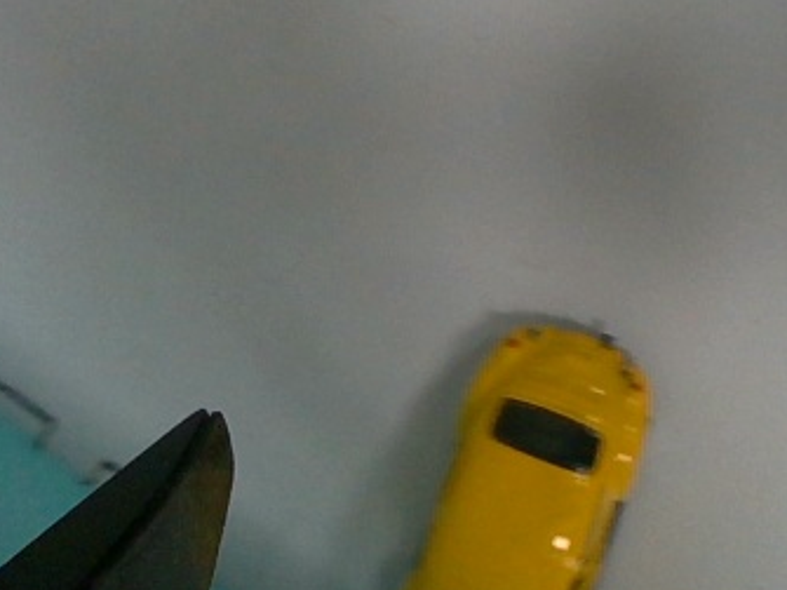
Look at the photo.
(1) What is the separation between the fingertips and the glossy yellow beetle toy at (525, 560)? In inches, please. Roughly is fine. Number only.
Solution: 5
